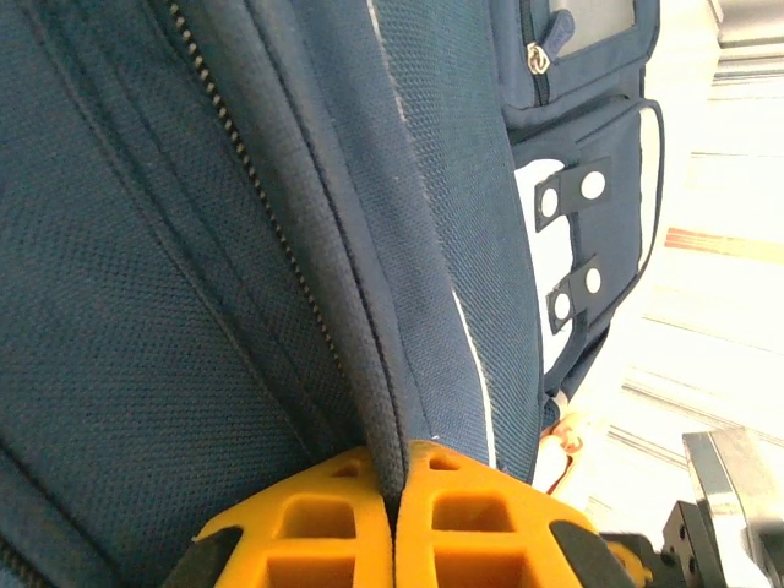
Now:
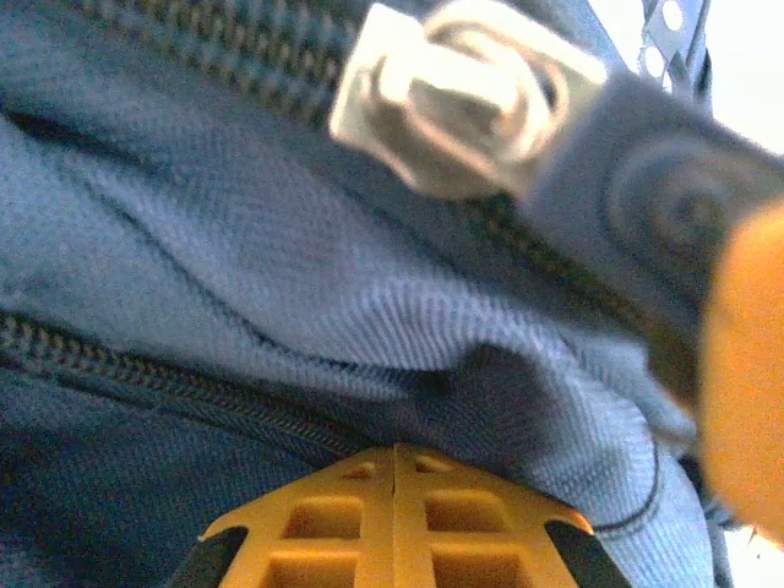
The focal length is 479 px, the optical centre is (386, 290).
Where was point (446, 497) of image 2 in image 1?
moved
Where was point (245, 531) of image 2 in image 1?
on the gripper
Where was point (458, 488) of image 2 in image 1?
moved
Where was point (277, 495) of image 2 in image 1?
on the gripper
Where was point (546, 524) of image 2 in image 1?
on the gripper
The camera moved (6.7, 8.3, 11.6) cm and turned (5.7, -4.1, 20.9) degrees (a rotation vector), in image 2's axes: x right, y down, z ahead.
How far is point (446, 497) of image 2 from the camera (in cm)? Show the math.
Match in image 1: it moved, so can't triangulate
Estimated depth ≈ 7.1 cm
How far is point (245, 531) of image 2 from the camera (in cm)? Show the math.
Match in image 1: it moves with the camera, so can't triangulate
Estimated depth ≈ 6.2 cm
